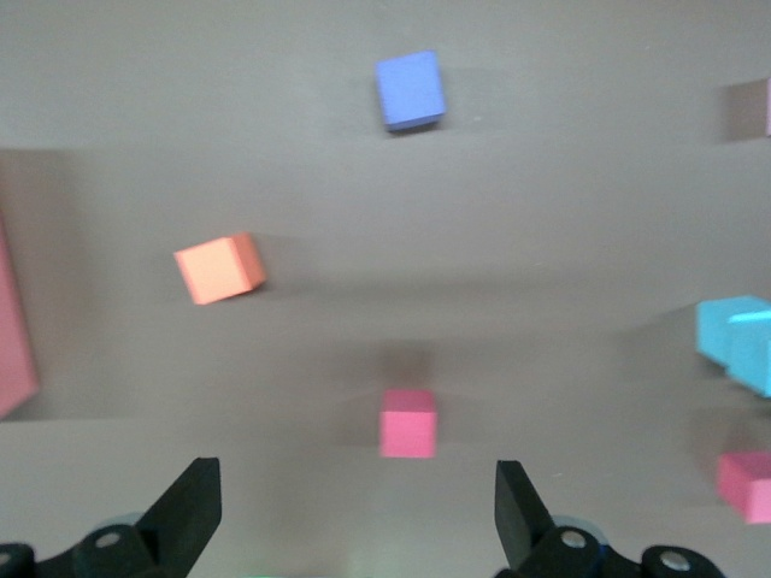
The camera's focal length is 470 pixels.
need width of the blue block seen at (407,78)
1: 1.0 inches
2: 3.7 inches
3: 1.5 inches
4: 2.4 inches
4
